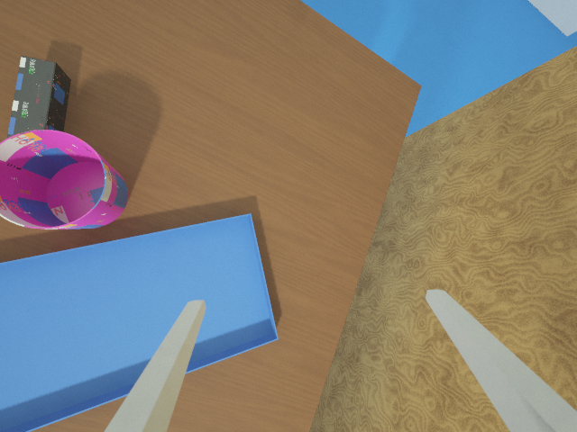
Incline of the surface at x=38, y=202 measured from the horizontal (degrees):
87°
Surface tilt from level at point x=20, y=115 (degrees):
0°
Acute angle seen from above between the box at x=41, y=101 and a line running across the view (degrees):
88°
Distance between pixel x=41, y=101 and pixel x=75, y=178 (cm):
9 centimeters
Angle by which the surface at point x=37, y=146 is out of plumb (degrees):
3°
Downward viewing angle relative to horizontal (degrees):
72°
